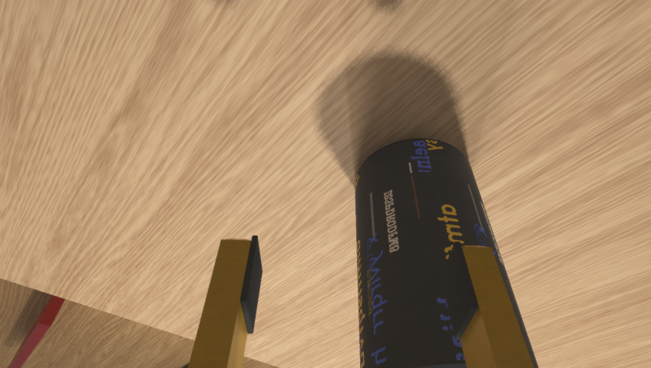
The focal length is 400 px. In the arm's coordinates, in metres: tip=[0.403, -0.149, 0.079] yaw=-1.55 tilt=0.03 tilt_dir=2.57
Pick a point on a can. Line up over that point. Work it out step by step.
Can: pixel (414, 251)
Spot straight below the gripper: (349, 77)
Error right in the picture ~ 0.027 m
Error up in the picture ~ -0.035 m
Picture right, in the arm's axes = (cos(yaw), sin(yaw)) = (cos(-1.55), sin(-1.55)) = (0.021, -1.000)
Picture up, in the arm's axes = (-sin(yaw), cos(yaw)) = (1.000, 0.021)
Move = error right * picture right + error up * picture up = 0.027 * (0.021, -1.000) + (-0.035) * (1.000, 0.021) = (-0.034, -0.028) m
Goal = tip + move = (0.403, -0.149) + (-0.034, -0.028) = (0.369, -0.177) m
Distance to move = sqrt((-0.034)**2 + (-0.028)**2) = 0.044 m
Already lined up (within 0.02 m)? 0.044 >= 0.02, so no
